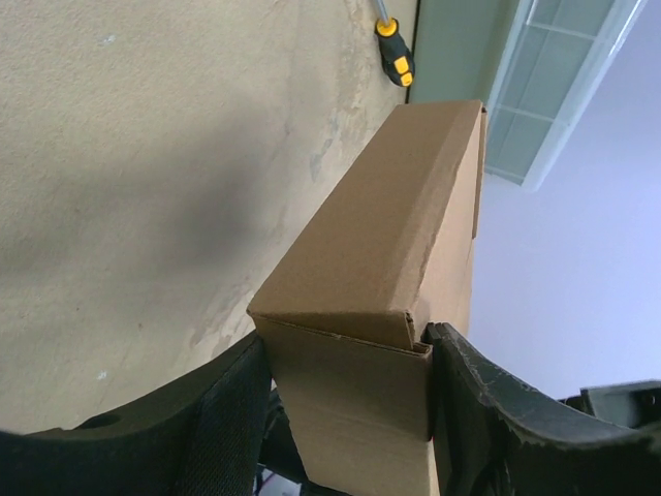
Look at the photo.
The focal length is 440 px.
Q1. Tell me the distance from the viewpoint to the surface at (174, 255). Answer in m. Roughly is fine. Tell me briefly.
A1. In this image, the depth of the surface at (174, 255) is roughly 0.25 m.

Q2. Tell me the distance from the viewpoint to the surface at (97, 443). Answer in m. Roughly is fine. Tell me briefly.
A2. In this image, the depth of the surface at (97, 443) is roughly 0.06 m.

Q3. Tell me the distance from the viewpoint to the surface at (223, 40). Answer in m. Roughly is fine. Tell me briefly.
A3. In this image, the depth of the surface at (223, 40) is roughly 0.22 m.

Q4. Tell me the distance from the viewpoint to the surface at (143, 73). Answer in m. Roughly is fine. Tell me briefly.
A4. In this image, the depth of the surface at (143, 73) is roughly 0.18 m.

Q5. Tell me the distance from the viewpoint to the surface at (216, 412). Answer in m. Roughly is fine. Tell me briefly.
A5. In this image, the depth of the surface at (216, 412) is roughly 0.09 m.

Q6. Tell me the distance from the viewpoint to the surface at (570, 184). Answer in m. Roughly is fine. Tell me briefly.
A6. In this image, the depth of the surface at (570, 184) is roughly 0.68 m.

